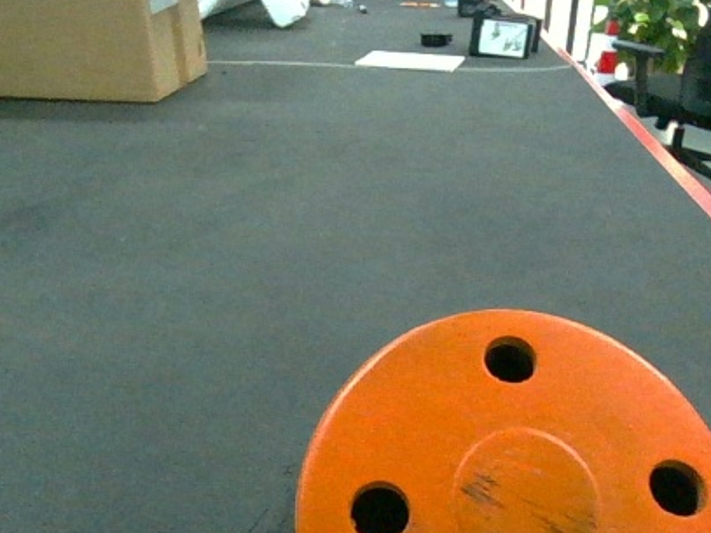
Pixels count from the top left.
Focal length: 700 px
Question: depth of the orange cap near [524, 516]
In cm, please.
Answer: Approx. 6.5 cm.

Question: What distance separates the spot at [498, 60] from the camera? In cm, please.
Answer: Approx. 153.6 cm.

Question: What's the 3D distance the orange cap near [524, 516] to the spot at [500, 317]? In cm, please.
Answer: Approx. 2.1 cm.

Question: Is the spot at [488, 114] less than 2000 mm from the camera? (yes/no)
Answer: Yes.

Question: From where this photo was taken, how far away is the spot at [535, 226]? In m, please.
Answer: Approx. 0.750 m.

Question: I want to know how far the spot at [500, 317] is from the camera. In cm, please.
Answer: Approx. 7.4 cm.

